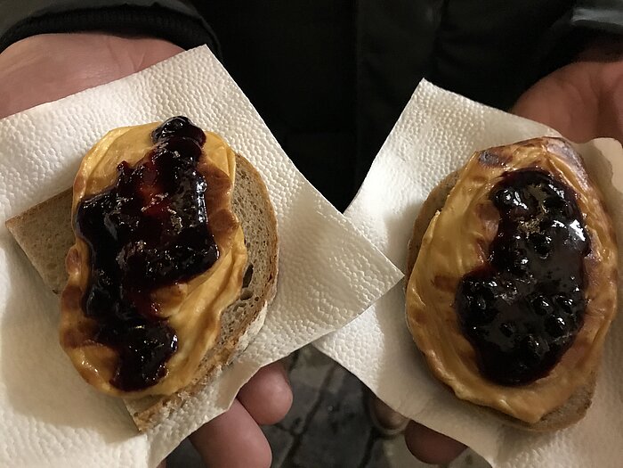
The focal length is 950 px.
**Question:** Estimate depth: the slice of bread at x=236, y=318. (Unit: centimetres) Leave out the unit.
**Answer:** 34

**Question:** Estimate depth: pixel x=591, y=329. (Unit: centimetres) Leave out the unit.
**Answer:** 34

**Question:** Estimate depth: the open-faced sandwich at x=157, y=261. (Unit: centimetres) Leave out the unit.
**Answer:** 32

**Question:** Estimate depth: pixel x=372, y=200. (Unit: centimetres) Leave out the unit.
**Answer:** 37

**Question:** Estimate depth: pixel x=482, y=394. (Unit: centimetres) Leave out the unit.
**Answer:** 33

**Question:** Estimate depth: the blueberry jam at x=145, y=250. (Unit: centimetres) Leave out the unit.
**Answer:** 32

